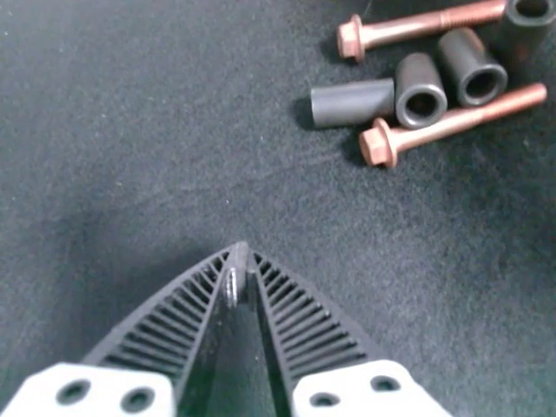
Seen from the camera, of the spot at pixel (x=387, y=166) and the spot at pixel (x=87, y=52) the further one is the spot at pixel (x=87, y=52).
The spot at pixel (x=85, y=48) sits 0.23m from the camera.
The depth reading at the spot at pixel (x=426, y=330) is 0.14m.
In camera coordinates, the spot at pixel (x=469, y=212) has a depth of 0.15m.
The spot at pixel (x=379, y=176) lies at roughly 0.16m from the camera.
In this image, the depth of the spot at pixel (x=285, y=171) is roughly 0.17m.
